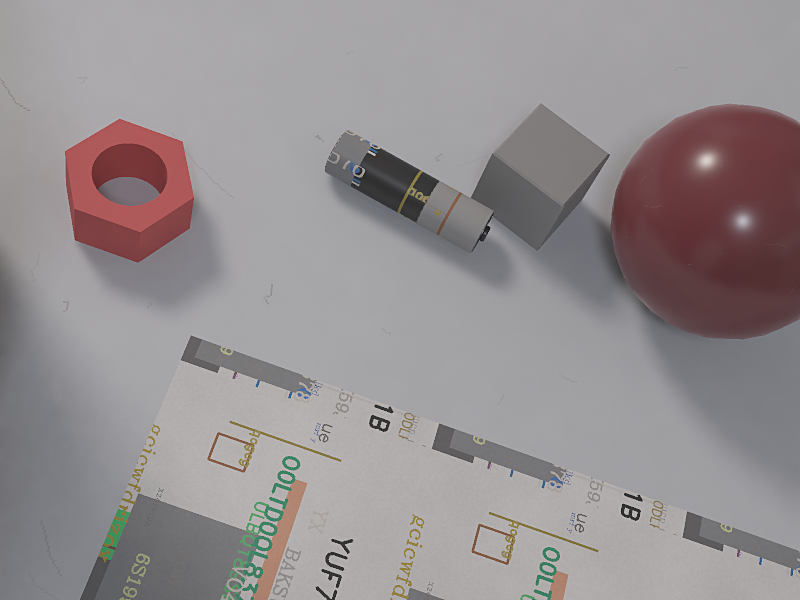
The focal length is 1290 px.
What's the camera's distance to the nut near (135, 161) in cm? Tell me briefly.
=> 36.4 centimeters.
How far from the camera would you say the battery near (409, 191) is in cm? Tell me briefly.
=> About 37.3 centimeters from the camera.
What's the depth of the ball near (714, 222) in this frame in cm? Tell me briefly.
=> The ball near (714, 222) sits about 33.6 centimeters away.
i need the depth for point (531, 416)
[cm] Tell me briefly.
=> Somewhere near 36.2 centimeters.
